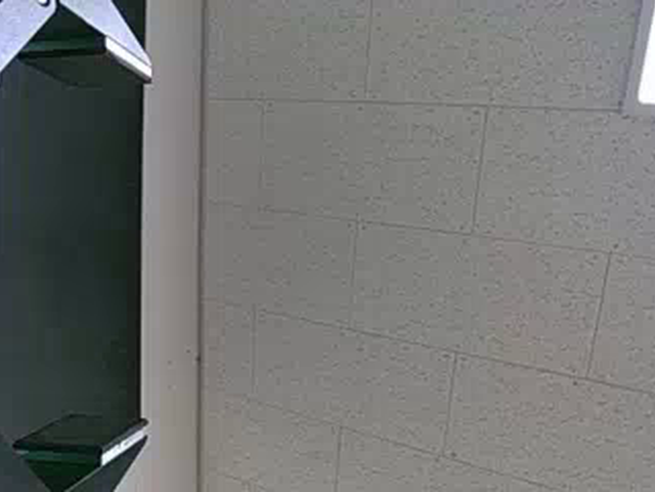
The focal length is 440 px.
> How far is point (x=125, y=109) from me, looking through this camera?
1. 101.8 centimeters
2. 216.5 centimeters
1. 101.8 centimeters
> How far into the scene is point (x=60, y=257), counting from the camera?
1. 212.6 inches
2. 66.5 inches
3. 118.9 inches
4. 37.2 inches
4. 37.2 inches
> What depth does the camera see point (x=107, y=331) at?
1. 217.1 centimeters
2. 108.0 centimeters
2. 108.0 centimeters
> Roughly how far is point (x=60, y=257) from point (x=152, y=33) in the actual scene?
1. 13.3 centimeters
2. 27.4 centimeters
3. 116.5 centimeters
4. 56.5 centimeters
4. 56.5 centimeters
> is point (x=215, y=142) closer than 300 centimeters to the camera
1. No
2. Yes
2. Yes
